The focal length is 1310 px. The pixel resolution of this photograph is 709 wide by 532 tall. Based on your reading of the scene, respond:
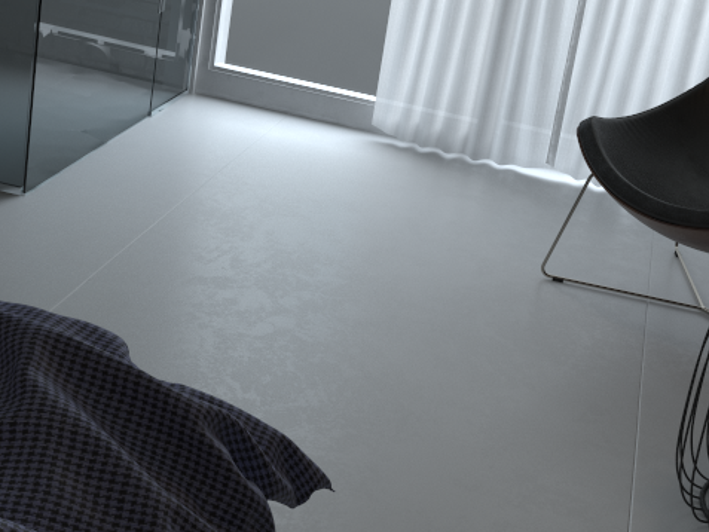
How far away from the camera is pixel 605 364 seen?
10.1ft

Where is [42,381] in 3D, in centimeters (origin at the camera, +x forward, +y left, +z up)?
(140, 32, -12)

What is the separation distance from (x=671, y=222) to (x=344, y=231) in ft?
3.19

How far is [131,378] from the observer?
146 cm

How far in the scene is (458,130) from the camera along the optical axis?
171 inches

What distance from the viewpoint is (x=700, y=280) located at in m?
3.68

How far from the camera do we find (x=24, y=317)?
5.12 ft

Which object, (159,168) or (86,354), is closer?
(86,354)

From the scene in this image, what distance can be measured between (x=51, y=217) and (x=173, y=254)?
0.35 meters

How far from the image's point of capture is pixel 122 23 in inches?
152

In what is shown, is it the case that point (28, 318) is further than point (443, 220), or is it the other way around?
point (443, 220)

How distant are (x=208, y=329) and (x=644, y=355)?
3.42 ft

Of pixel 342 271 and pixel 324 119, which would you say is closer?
pixel 342 271

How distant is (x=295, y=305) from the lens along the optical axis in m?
3.15

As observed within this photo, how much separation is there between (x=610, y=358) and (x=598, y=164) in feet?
1.60

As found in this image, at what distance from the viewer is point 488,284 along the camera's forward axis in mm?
3431

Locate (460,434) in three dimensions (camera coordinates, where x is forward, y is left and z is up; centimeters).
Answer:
(270, -22, -34)

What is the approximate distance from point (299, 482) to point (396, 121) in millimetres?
2847

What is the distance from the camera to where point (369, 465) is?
2544mm

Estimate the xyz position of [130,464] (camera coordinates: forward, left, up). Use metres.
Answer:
(1.37, 0.22, -0.20)

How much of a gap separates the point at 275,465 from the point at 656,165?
2.10m

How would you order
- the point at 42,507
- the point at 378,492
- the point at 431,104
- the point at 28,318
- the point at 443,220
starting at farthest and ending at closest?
the point at 431,104, the point at 443,220, the point at 378,492, the point at 28,318, the point at 42,507

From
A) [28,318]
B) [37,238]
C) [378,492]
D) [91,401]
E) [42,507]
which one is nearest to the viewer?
[42,507]
